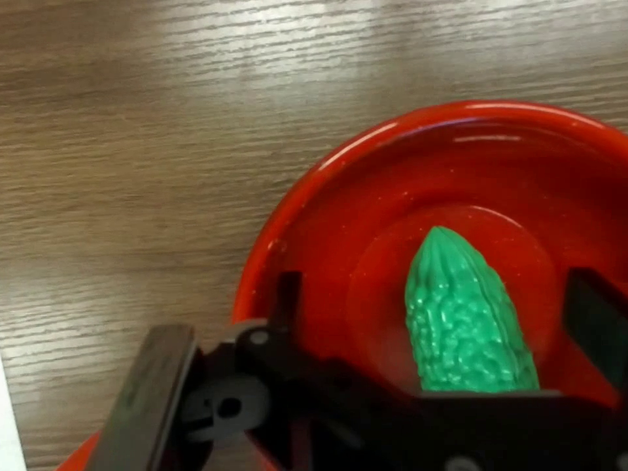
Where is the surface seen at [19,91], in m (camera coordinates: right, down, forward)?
(-0.122, -0.060, 0.211)

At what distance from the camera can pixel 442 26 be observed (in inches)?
7.29

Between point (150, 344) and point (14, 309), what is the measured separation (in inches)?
5.94

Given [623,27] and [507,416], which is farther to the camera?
[623,27]

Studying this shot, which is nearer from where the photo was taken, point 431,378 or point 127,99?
point 431,378

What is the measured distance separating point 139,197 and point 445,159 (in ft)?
0.422

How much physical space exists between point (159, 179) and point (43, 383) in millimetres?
110

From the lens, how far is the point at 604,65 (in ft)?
0.587

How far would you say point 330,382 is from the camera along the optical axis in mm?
91

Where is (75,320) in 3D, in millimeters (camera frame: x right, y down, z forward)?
(-106, 38, 223)

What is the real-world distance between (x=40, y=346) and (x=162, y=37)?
5.77 inches

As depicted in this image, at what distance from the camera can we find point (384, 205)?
18.7cm

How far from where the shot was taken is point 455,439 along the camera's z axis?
0.238ft

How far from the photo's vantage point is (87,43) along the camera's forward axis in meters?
0.205

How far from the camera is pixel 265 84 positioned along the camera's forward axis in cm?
19.7

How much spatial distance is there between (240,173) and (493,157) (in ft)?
0.333

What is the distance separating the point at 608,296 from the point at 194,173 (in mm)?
160

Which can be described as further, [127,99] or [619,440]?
[127,99]

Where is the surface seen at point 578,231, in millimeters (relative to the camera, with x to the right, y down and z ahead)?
(100, -1, 174)

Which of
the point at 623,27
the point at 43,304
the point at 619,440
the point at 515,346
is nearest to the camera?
the point at 619,440

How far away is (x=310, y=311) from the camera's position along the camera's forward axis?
192mm

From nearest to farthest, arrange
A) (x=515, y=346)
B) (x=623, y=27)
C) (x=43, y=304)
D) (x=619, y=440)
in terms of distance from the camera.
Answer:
(x=619, y=440) < (x=515, y=346) < (x=623, y=27) < (x=43, y=304)

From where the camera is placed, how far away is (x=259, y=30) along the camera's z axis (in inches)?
7.67
